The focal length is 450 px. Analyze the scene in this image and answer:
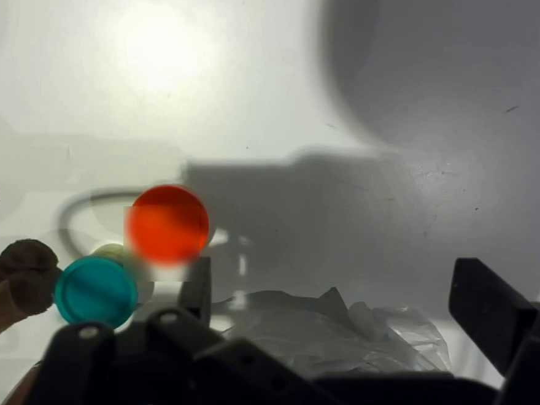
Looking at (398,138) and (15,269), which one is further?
(398,138)

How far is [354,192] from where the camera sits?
34.6cm

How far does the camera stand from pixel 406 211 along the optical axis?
0.35 m

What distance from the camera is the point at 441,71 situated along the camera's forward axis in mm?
337

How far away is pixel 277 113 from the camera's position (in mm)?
327

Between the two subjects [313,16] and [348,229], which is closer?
[313,16]

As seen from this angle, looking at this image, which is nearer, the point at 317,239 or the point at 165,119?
the point at 165,119

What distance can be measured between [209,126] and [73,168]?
0.10 metres

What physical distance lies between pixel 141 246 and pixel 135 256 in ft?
0.20

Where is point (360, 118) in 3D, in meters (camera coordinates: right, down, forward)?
(0.066, -0.061, 0.335)

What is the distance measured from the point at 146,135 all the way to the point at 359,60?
0.528 feet

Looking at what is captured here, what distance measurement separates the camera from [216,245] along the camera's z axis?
340 millimetres

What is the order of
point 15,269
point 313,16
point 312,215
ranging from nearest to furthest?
point 15,269 < point 313,16 < point 312,215

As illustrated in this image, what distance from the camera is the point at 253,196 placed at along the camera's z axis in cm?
33.6

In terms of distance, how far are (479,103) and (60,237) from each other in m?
0.33

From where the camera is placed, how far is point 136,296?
28.3cm

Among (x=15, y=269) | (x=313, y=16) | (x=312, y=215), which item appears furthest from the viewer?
(x=312, y=215)

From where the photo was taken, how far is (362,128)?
33.7cm

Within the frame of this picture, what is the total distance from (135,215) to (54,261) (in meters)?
0.10

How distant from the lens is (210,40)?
31.1 cm

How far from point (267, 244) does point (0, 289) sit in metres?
0.18

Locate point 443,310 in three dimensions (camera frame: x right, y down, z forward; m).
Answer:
(0.142, 0.089, 0.376)

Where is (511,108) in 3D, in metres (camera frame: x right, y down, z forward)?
(0.181, -0.070, 0.349)
